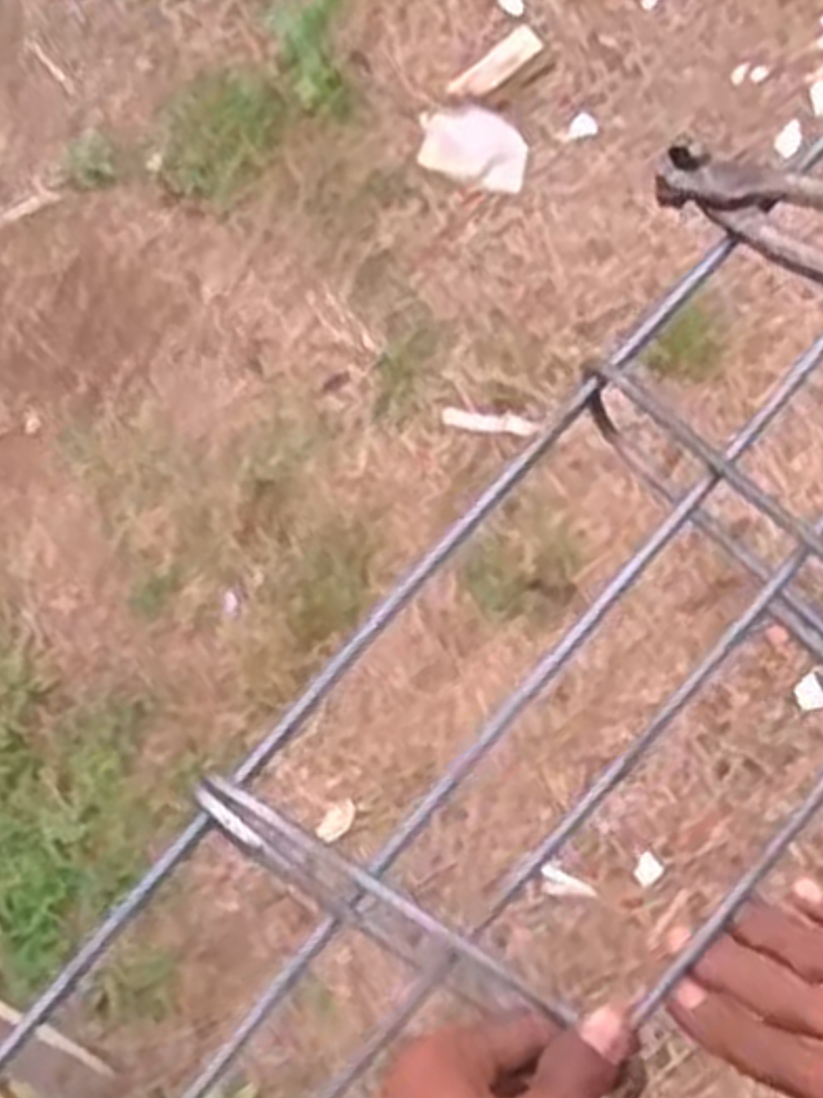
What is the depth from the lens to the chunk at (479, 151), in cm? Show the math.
Opposite edges: (417, 151), (529, 150)
Physical size across the line of sight: about 10.6 cm
Size in pixels = sqrt((529 - 417)^2 + (151 - 150)^2) = 112 px
Focal length: about 1650 px
Distance = focal length * physical size / size in pixels = 1650 * 10.6 / 112 = 156.2 cm
